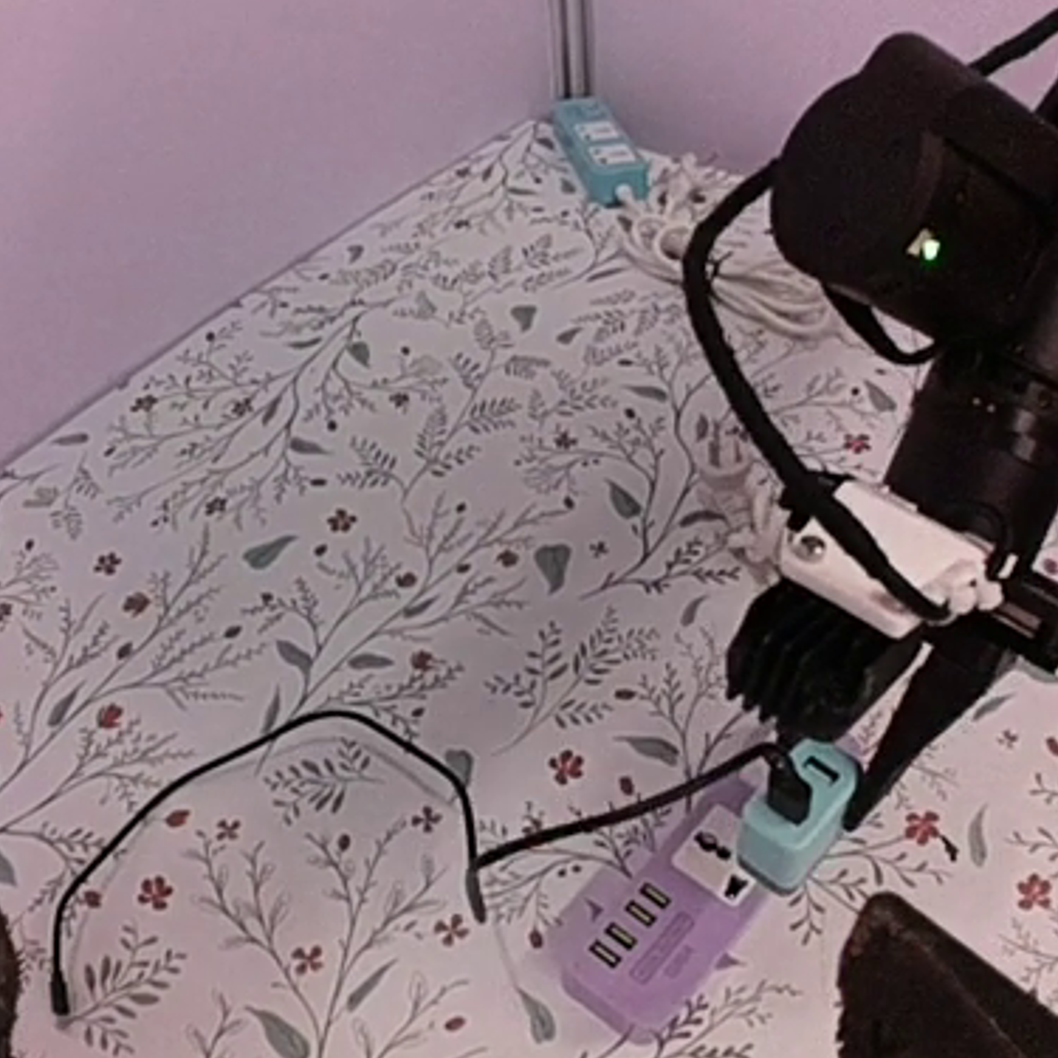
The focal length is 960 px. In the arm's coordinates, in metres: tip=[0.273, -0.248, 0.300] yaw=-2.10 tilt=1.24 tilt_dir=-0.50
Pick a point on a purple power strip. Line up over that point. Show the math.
Purple power strip: pixel (639, 943)
Where the gripper would land: below the picture
Offset right in the picture ≈ 0.058 m
Offset up in the picture ≈ 0.084 m
Picture right, in the arm's axes = (cos(yaw), sin(yaw)) = (cos(-2.10), sin(-2.10)) = (-0.505, -0.863)
Picture up, in the arm's axes = (-sin(yaw), cos(yaw)) = (0.863, -0.505)
Move = offset right * picture right + offset up * picture up = 0.058 * (-0.505, -0.863) + 0.084 * (0.863, -0.505) = (0.043, -0.092) m
New position = tip + move = (0.273, -0.248) + (0.043, -0.092) = (0.316, -0.340) m
Distance to move = sqrt(0.043^2 + (-0.092)^2) = 0.102 m
Lined up before moving (within 0.02 m)? 0.102 >= 0.02, so no
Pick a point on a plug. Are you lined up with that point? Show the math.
Plug: pixel (782, 850)
Where the gripper would land: below the picture
Offset right in the picture ≈ 0.095 m
Offset up in the picture ≈ 0.082 m
Picture right, in the arm's axes = (cos(yaw), sin(yaw)) = (cos(-2.10), sin(-2.10)) = (-0.505, -0.863)
Picture up, in the arm's axes = (-sin(yaw), cos(yaw)) = (0.863, -0.505)
Move = offset right * picture right + offset up * picture up = 0.095 * (-0.505, -0.863) + 0.082 * (0.863, -0.505) = (0.023, -0.123) m
New position = tip + move = (0.273, -0.248) + (0.023, -0.123) = (0.296, -0.371) m
Distance to move = sqrt(0.023^2 + (-0.123)^2) = 0.125 m
Lined up (within 0.02 m)? 0.125 >= 0.02, so no
